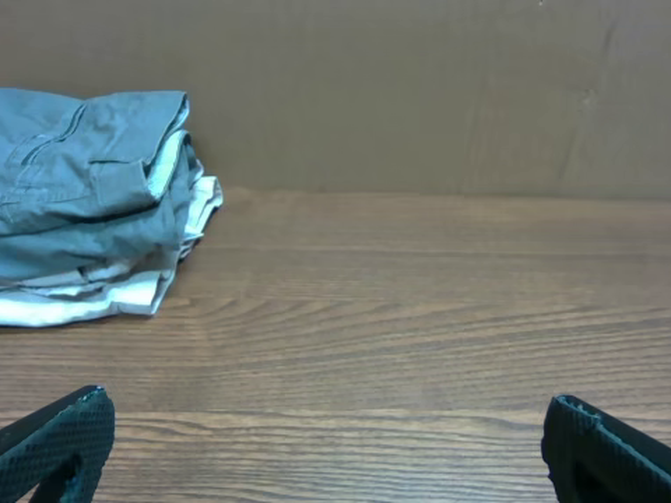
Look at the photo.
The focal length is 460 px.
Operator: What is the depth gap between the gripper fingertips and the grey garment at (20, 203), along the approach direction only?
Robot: Close to 0.248 metres.
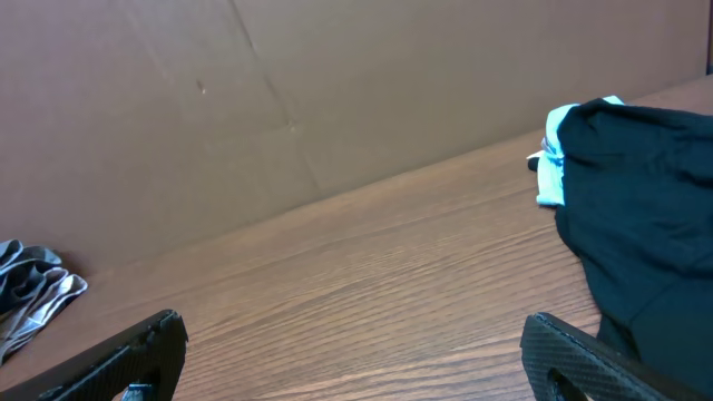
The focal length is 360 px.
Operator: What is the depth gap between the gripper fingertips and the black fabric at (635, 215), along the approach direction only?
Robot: Close to 0.207 metres.
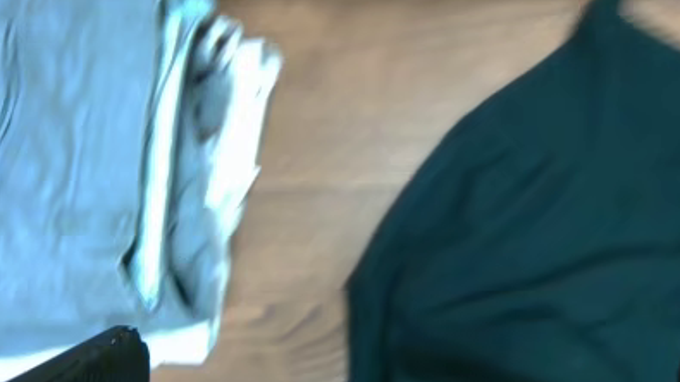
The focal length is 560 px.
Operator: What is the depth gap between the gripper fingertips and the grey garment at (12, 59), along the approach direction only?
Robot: Close to 0.254 metres.
